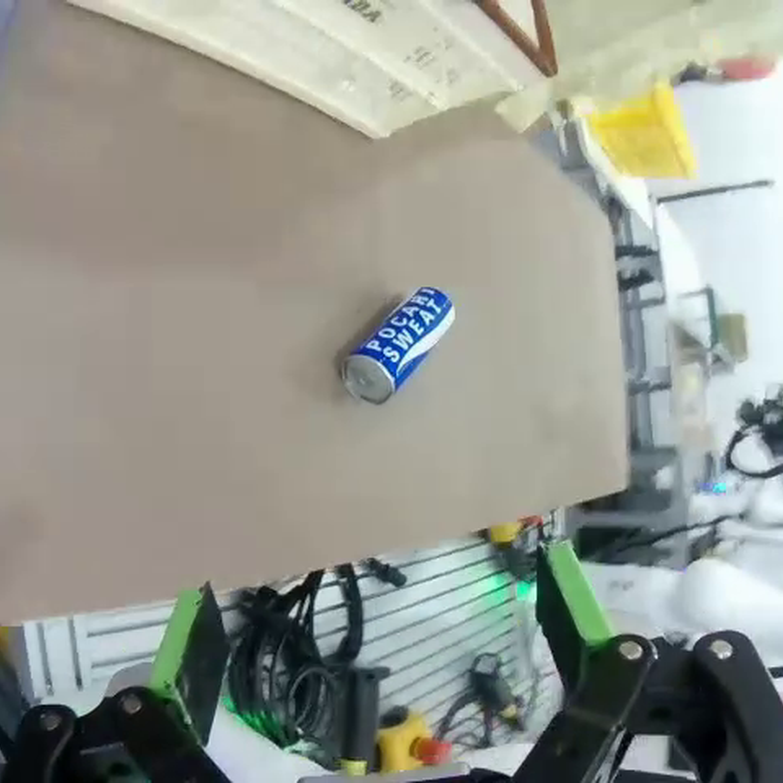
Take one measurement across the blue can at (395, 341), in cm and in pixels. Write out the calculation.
Physical span ~ 4.7 cm
Edge pixels: (380, 326), (418, 364)
Span in the image = sqrt((418 - 380)**2 + (364 - 326)**2) = 54 px
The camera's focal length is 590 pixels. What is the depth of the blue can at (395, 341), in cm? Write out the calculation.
Distance = focal length * physical span / span in the image = 590 * 4.7 / 54 = 51.4 cm
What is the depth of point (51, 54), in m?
0.314
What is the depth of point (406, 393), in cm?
58.5
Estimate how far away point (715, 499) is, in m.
2.096
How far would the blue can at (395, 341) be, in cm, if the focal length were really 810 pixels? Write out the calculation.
Distance = focal length * physical span / span in the image = 810 * 4.7 / 54 = 70.5 cm
